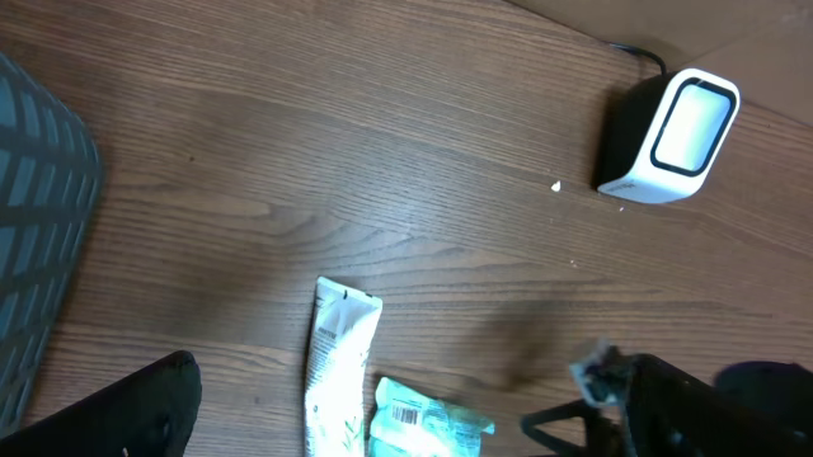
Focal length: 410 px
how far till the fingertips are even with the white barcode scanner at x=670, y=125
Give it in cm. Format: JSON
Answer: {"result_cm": 31.8}
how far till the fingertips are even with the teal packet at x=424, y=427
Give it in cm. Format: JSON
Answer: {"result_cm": 17.5}
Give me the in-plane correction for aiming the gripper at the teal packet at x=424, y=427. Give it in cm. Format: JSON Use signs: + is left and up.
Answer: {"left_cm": -1.5, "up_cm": -24.0}
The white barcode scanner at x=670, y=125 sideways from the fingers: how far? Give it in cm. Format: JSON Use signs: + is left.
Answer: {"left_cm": -24.5}
